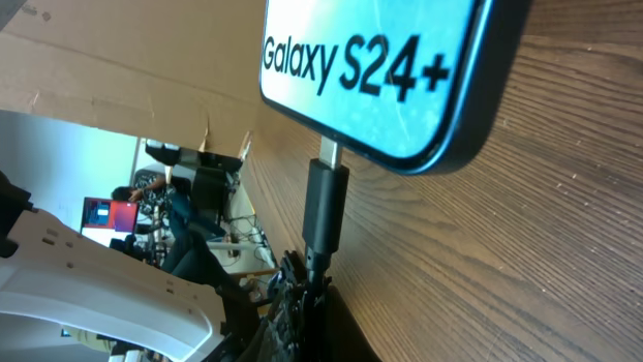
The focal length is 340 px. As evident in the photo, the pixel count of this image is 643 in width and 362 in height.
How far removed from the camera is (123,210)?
8.309 feet

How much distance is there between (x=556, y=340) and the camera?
0.719 ft

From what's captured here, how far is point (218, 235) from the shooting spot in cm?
347.5

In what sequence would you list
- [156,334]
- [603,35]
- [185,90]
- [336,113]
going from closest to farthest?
1. [336,113]
2. [603,35]
3. [156,334]
4. [185,90]

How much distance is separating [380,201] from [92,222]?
2.752 m

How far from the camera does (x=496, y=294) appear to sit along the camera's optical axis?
0.257 metres

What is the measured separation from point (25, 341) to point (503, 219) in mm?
3752

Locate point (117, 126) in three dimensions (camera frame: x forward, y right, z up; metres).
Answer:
(0.733, -0.452, 0.120)

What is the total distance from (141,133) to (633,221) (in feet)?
2.719

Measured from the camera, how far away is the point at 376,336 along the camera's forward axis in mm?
361

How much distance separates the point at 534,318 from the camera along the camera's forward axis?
0.232 metres

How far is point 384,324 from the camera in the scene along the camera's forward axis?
1.166 ft

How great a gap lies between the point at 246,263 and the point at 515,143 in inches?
114.49

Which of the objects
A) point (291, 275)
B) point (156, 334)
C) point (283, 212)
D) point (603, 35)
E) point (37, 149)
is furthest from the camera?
point (37, 149)

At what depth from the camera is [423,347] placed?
1.010 ft

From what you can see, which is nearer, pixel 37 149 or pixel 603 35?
pixel 603 35

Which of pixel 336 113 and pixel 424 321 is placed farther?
pixel 424 321

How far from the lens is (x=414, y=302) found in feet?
1.068

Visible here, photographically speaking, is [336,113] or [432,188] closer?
[336,113]

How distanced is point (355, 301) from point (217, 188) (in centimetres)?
339.1

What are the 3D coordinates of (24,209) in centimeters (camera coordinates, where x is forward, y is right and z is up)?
(24.5, -22.1, -2.1)

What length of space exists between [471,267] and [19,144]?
4221 mm

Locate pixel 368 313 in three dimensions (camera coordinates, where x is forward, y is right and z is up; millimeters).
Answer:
(378, 53, -150)
